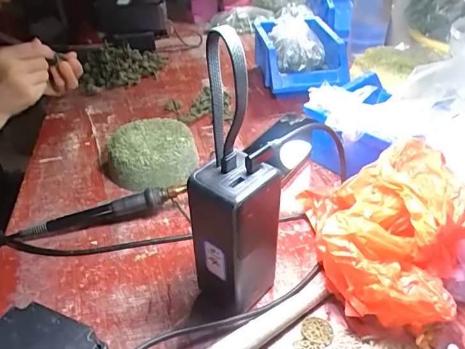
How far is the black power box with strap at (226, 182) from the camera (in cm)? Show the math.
Edges: (238, 36), (221, 307)
Actual size ~ 20.0 cm
Apparent size = sqrt((238 - 221)**2 + (307 - 36)**2) = 272 px
Focal length ~ 410 px
Depth = focal length * actual size / apparent size = 410 * 20.0 / 272 = 30.1 cm
